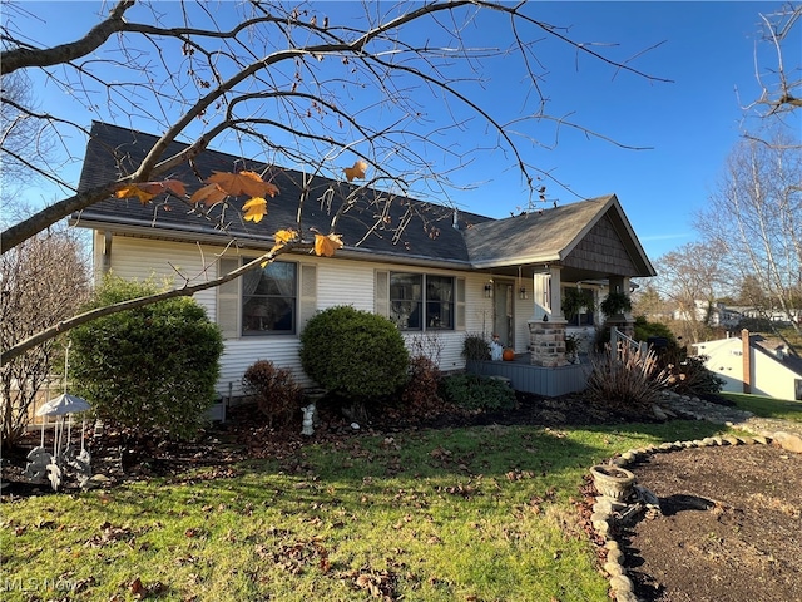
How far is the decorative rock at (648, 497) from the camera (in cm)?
417.2
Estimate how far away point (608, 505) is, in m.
3.971
